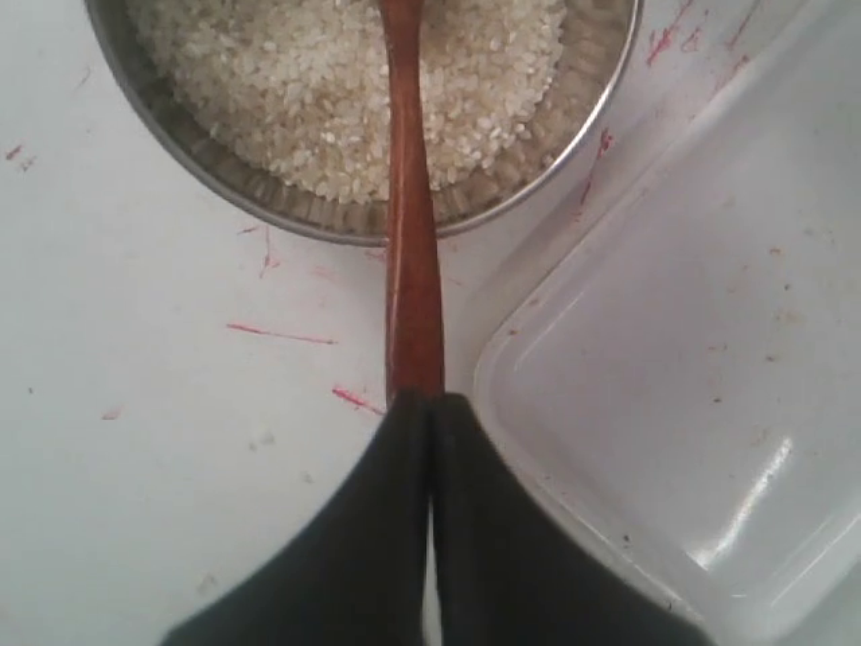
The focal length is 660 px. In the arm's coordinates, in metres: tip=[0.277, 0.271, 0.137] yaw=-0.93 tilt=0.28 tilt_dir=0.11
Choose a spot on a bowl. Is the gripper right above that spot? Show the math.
Bowl: pixel (311, 217)
Spot straight below the gripper: (372, 342)
Gap right in the image ≈ -0.021 m
Gap up in the image ≈ 0.044 m
Image right, in the arm's axes = (cos(yaw), sin(yaw)) = (cos(-0.93), sin(-0.93)) = (0.598, -0.802)
Image up, in the arm's axes = (-sin(yaw), cos(yaw)) = (0.802, 0.598)
Move = gap right × image right + gap up × image up = -0.021 × (0.598, -0.802) + 0.044 × (0.802, 0.598) = (0.023, 0.043) m
Target = tip + move = (0.277, 0.271) + (0.023, 0.043) = (0.300, 0.314) m
Distance to move = √(0.023² + 0.043²) = 0.049 m
Lined up (within 0.02 m)? 0.049 ≥ 0.02, so no
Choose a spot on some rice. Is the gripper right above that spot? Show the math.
Rice: pixel (284, 81)
Spot straight below the gripper: (372, 342)
Gap right in the image ≈ -0.028 m
Gap up in the image ≈ 0.082 m
Image right, in the arm's axes = (cos(yaw), sin(yaw)) = (cos(-0.93), sin(-0.93)) = (0.598, -0.802)
Image up, in the arm's axes = (-sin(yaw), cos(yaw)) = (0.802, 0.598)
Move = gap right × image right + gap up × image up = -0.028 × (0.598, -0.802) + 0.082 × (0.802, 0.598) = (0.049, 0.071) m
Target = tip + move = (0.277, 0.271) + (0.049, 0.071) = (0.326, 0.342) m
Distance to move = √(0.049² + 0.071²) = 0.086 m
Lined up (within 0.02 m)? 0.086 ≥ 0.02, so no
